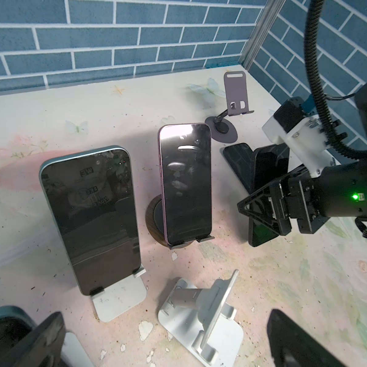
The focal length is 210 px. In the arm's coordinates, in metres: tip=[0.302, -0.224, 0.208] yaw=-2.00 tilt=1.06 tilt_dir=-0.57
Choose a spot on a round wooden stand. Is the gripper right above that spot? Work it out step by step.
Round wooden stand: at (153, 219)
Spot straight below the gripper: (126, 328)
Offset right in the image ≈ 0.026 m
Offset up in the image ≈ 0.137 m
Image right, in the arm's axes = (cos(yaw), sin(yaw)) = (cos(-2.00), sin(-2.00)) = (-0.416, -0.909)
Image up, in the arm's axes = (-sin(yaw), cos(yaw)) = (0.909, -0.416)
Move = offset right × image right + offset up × image up = 0.026 × (-0.416, -0.909) + 0.137 × (0.909, -0.416) = (0.114, -0.081) m
Target = tip + move = (0.302, -0.224) + (0.114, -0.081) = (0.416, -0.305) m
Distance to move = √(0.114² + (-0.081)²) = 0.140 m
Lined up (within 0.02 m)? 0.140 ≥ 0.02, so no
